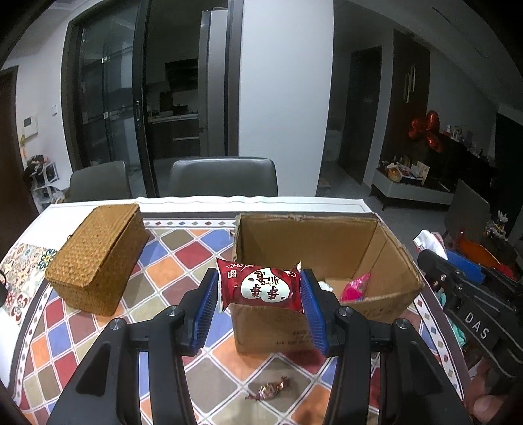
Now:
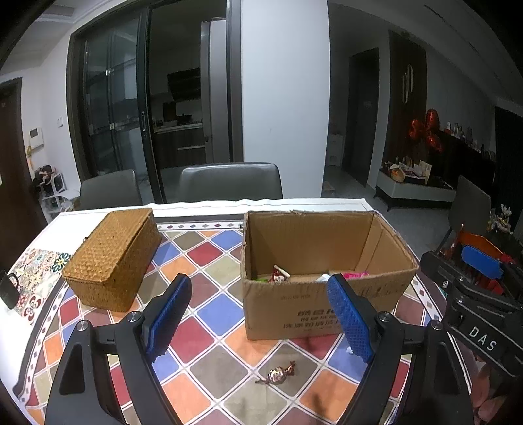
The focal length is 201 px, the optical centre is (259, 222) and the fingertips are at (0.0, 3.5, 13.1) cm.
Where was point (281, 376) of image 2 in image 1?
[272, 393]
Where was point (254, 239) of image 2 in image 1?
[247, 243]
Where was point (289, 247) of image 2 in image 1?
[284, 253]
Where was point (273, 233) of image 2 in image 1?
[267, 238]
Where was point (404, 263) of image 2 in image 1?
[409, 278]
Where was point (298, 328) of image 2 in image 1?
[292, 345]
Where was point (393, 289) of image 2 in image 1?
[395, 308]
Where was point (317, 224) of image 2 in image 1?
[315, 231]
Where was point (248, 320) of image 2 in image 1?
[237, 335]
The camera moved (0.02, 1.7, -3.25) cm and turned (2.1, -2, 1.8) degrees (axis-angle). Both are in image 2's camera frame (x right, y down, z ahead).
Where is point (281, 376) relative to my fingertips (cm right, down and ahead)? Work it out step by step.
Same point in image 1: (272, 393)
Lens distortion: too large to triangulate
Estimated depth ≈ 21.0 cm
Right of the camera ≈ 3.0 cm
Down from the camera ≈ 20.7 cm
Offset = (right, down, depth) - fingertips = (3.0, 20.7, 21.0) - (0.0, 3.5, 13.1) = (3.0, 17.2, 7.9) cm
Would the fingertips close on that exact spot? no
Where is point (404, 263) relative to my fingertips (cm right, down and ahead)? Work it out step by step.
Same point in image 1: (409, 278)
Lens distortion: too large to triangulate
Estimated depth ≈ 22.6 cm
Right of the camera ≈ 20.5 cm
Down from the camera ≈ 5.8 cm
Offset = (right, down, depth) - fingertips = (20.5, 5.8, 22.6) - (0.0, 3.5, 13.1) = (20.5, 2.3, 9.5) cm
Would the fingertips close on that exact spot? no
